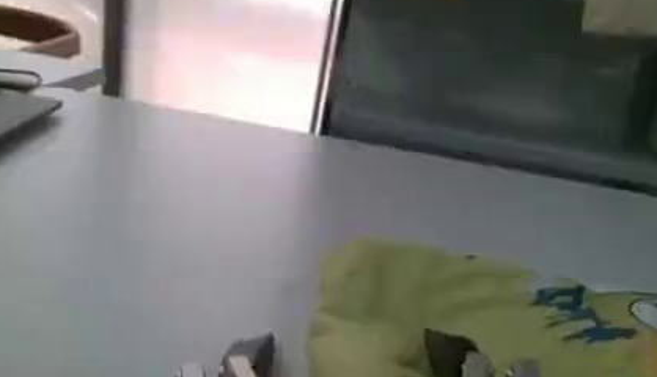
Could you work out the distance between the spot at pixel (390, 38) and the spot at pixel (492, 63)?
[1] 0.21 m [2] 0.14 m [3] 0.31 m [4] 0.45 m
3
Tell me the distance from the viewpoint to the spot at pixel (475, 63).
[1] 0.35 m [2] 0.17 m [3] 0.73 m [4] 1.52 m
4
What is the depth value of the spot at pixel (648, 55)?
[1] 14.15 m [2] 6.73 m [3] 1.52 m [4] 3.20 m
3
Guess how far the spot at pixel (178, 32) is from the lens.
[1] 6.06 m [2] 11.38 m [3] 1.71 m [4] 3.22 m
3
